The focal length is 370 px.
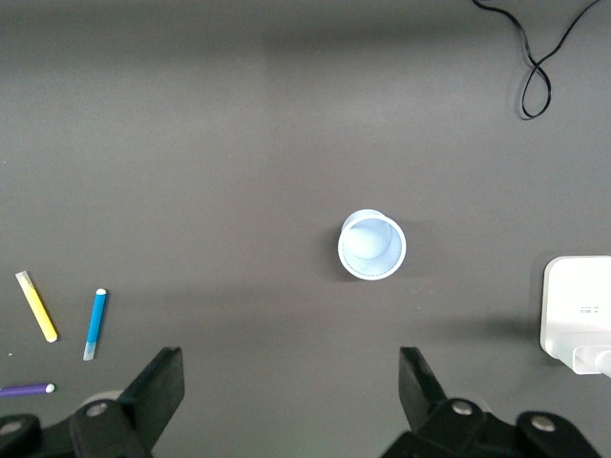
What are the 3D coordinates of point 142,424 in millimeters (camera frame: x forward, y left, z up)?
(118, 53, -62)

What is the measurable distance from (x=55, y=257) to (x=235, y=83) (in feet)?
1.39

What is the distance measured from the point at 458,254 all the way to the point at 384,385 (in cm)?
25.8

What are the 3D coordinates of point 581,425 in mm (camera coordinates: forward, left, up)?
(624, -466, -331)

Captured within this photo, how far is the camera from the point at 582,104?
541 mm

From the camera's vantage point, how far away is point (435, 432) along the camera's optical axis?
9.4 centimetres

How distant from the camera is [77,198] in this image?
60.8cm

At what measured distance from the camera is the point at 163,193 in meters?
0.60

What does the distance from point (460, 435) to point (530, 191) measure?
57.2 cm

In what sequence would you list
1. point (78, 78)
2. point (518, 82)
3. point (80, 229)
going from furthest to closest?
1. point (80, 229)
2. point (78, 78)
3. point (518, 82)

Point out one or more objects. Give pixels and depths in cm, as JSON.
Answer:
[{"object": "pale blue cup", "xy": [371, 245], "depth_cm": 58.5}]

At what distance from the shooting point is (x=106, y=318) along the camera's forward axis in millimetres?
641

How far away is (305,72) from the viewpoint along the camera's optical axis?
0.56 meters

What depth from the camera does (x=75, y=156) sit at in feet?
1.96

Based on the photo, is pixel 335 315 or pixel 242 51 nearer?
pixel 242 51

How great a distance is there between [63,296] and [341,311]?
19.01 inches

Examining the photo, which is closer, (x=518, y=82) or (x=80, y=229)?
(x=518, y=82)

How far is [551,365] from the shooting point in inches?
24.00
